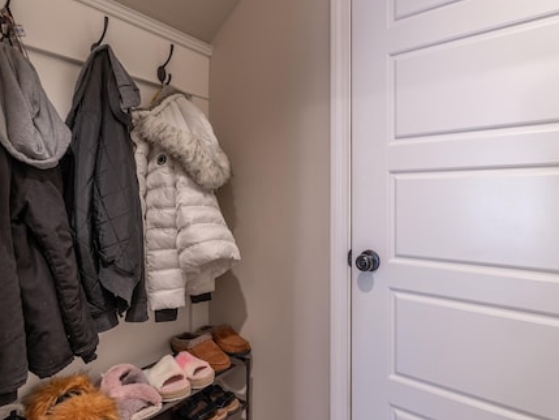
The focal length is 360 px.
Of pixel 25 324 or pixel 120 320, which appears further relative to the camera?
pixel 120 320

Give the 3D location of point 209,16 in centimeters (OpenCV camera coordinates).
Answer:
(-31, -83, 159)

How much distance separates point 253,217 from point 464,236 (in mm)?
811

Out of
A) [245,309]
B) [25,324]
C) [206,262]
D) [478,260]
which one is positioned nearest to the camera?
[25,324]

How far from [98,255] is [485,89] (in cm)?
120

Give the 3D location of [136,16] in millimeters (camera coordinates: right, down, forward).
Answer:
(-553, -740, 1405)

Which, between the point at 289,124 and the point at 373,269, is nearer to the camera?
the point at 373,269

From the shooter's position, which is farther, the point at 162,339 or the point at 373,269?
the point at 162,339

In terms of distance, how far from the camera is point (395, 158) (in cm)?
117

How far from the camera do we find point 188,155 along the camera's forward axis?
4.15ft

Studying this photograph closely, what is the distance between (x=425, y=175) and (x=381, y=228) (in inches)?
8.4

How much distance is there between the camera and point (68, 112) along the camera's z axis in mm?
1223

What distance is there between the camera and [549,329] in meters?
0.93

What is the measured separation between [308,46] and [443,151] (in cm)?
65

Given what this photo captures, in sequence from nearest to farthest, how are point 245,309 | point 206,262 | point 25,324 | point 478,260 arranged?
1. point 25,324
2. point 478,260
3. point 206,262
4. point 245,309

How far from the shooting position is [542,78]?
3.09 ft

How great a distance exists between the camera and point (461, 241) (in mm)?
1054

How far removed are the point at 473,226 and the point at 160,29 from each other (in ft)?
4.48

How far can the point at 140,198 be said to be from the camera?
1183 millimetres

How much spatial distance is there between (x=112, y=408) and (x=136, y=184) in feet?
2.27

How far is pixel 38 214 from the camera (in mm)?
925

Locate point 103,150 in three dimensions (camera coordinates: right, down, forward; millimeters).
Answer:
(-552, -184, 1124)

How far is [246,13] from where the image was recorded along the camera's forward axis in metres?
1.57
